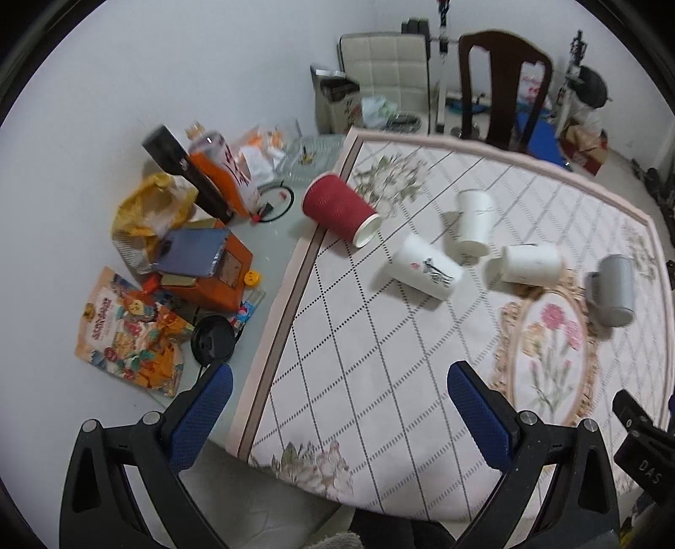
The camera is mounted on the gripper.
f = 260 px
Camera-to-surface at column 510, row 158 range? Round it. 43 centimetres
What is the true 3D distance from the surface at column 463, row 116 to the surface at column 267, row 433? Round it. 127 centimetres
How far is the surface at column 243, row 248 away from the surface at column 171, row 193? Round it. 17 centimetres
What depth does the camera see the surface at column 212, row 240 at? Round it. 32 centimetres
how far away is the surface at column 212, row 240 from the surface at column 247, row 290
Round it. 13 centimetres
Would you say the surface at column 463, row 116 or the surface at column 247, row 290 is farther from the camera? the surface at column 463, row 116
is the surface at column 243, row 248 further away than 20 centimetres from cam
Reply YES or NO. YES
